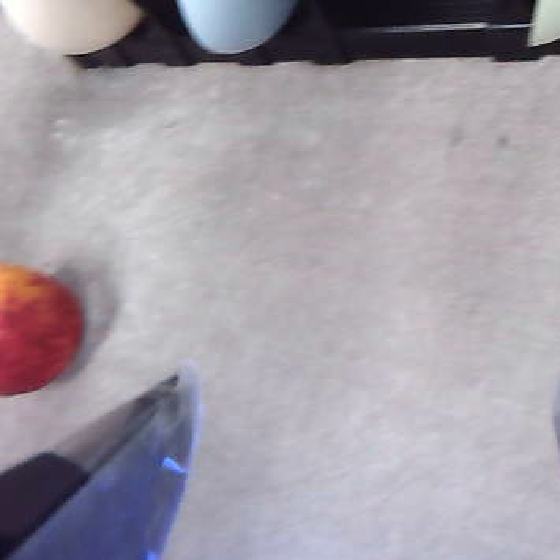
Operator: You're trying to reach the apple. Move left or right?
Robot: left
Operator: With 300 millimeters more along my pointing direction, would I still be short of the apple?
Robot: No
